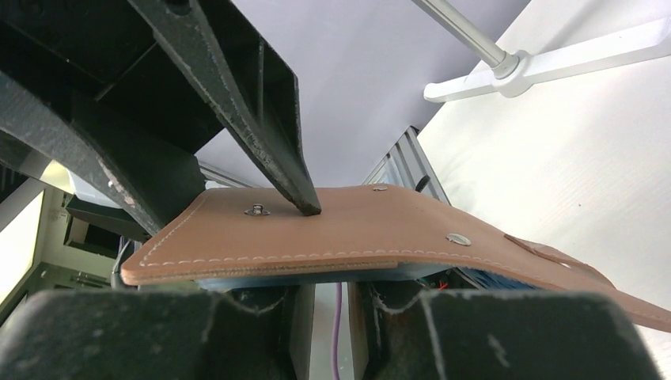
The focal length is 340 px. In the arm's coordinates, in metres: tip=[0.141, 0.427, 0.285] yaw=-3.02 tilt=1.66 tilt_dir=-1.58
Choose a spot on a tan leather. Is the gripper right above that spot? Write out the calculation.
Tan leather: pixel (378, 229)
Spot straight below the gripper: (330, 229)
Offset right in the image ≈ 0.041 m
Offset up in the image ≈ -0.036 m
Image right, in the arm's axes = (cos(yaw), sin(yaw)) = (cos(-3.02), sin(-3.02)) = (-0.993, -0.121)
Image up, in the arm's axes = (-sin(yaw), cos(yaw)) = (0.121, -0.993)
Move = offset right × image right + offset up × image up = 0.041 × (-0.993, -0.121) + (-0.036) × (0.121, -0.993) = (-0.045, 0.031) m
New position = tip + move = (0.141, 0.427) + (-0.045, 0.031) = (0.096, 0.458) m
Length of the move = √((-0.045)² + 0.031²) = 0.055 m
Lined up (within 0.02 m)? 0.055 ≥ 0.02, so no
